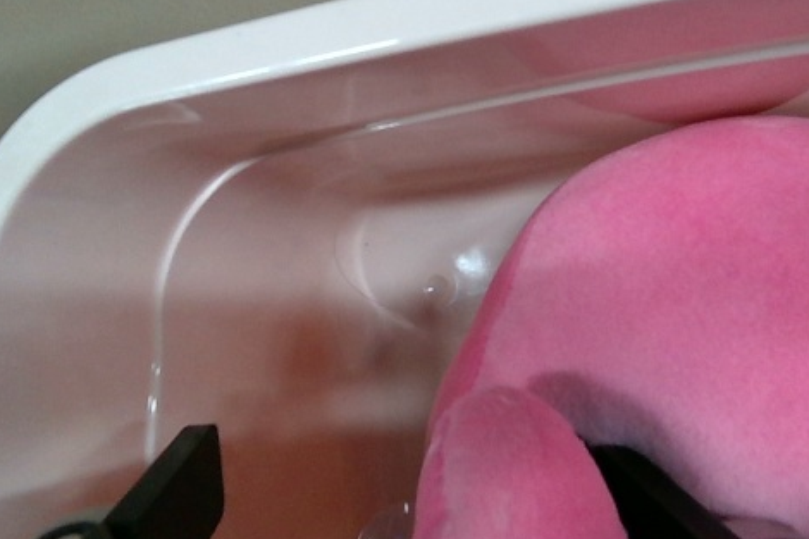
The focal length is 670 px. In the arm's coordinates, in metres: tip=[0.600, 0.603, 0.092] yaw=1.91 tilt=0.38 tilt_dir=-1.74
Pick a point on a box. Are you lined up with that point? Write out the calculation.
Box: at (245, 228)
Going straight down, the gripper lands at: (418, 434)
Gap right in the picture ≈ -0.060 m
Gap up in the picture ≈ 0.052 m
Picture right, in the arm's axes = (cos(yaw), sin(yaw)) = (cos(1.91), sin(1.91)) = (-0.333, 0.943)
Picture up, in the arm's axes = (-sin(yaw), cos(yaw)) = (-0.943, -0.333)
Move = gap right · picture right + gap up · picture up = -0.060 · (-0.333, 0.943) + 0.052 · (-0.943, -0.333) = (-0.029, -0.074) m
New position = tip + move = (0.600, 0.603) + (-0.029, -0.074) = (0.571, 0.529) m
Length of the move = √((-0.029)² + (-0.074)²) = 0.079 m
Lined up (within 0.02 m)? 0.079 ≥ 0.02, so no
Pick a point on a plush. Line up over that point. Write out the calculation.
Plush: at (758, 302)
Going straight down, the gripper lands at: (418, 434)
Gap right in the picture ≈ 0.078 m
Gap up in the picture ≈ 0.035 m
Picture right, in the arm's axes = (cos(yaw), sin(yaw)) = (cos(1.91), sin(1.91)) = (-0.333, 0.943)
Picture up, in the arm's axes = (-sin(yaw), cos(yaw)) = (-0.943, -0.333)
Move = gap right · picture right + gap up · picture up = 0.078 · (-0.333, 0.943) + 0.035 · (-0.943, -0.333) = (-0.059, 0.062) m
New position = tip + move = (0.600, 0.603) + (-0.059, 0.062) = (0.541, 0.665) m
Length of the move = √((-0.059)² + 0.062²) = 0.086 m
Lined up to begin with (within 0.02 m)? 0.086 ≥ 0.02, so no
